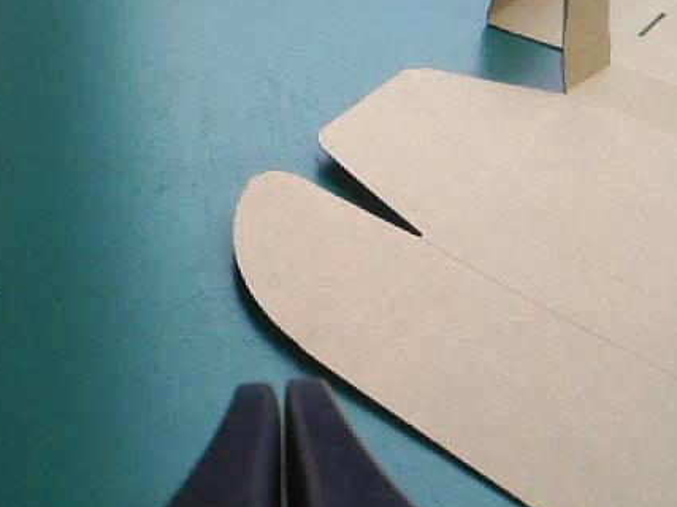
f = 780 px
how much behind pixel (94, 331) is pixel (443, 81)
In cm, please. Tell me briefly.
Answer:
Around 21 centimetres, I think.
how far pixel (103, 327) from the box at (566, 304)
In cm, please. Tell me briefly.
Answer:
Close to 23 centimetres.
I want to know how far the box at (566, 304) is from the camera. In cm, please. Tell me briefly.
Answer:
40 centimetres, roughly.
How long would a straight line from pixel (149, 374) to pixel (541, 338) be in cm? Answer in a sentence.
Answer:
The distance is about 18 centimetres.
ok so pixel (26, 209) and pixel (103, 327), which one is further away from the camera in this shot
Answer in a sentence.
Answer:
That would be pixel (26, 209).
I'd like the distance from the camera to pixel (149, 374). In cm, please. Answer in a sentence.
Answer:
I'd say 34 centimetres.
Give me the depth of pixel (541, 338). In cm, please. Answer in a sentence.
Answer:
I'd estimate 38 centimetres.
